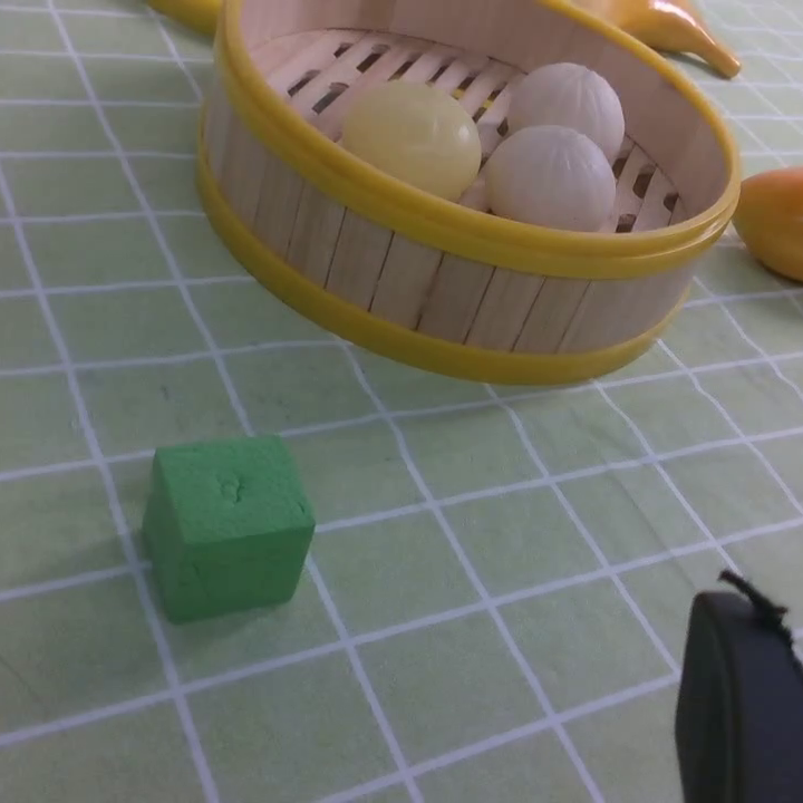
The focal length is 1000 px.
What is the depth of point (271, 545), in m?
0.262
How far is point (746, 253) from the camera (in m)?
0.510
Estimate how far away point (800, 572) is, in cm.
35.7
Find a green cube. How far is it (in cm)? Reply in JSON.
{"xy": [231, 522], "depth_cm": 25.7}
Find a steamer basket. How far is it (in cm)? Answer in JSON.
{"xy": [493, 299], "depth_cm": 35.3}
